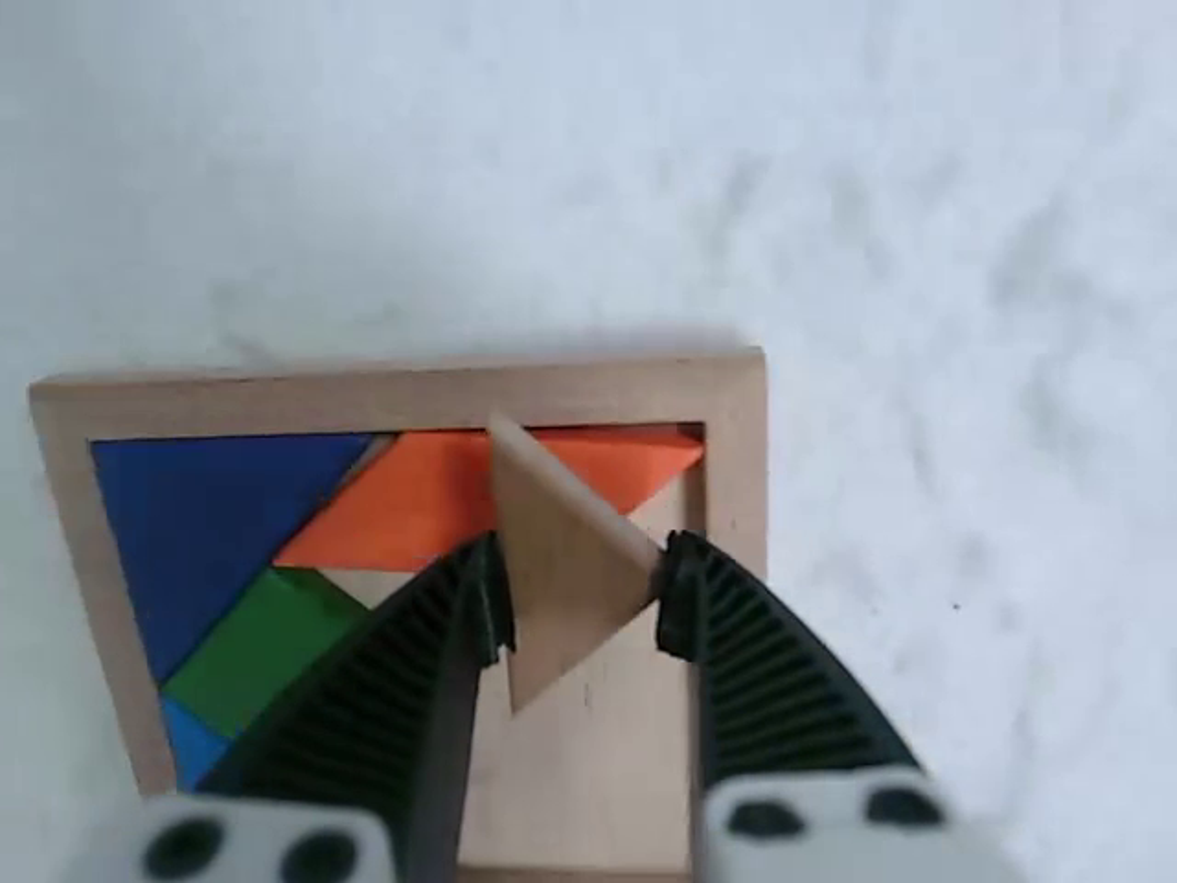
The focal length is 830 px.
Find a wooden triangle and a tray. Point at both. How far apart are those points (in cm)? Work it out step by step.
Wooden triangle: pixel (548, 580), depth ≈ 12.3 cm
Tray: pixel (734, 462), depth ≈ 13.0 cm
Offset across the image ≈ 3.3 cm
Depth offset = 13.0 − 12.3 = 0.7 cm
Total distance = √(offset across the image² + depth offset²) = √(3.3² + 0.7²) = 3.4 cm
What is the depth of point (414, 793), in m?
0.081
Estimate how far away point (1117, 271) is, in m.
0.121
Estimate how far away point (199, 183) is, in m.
0.127
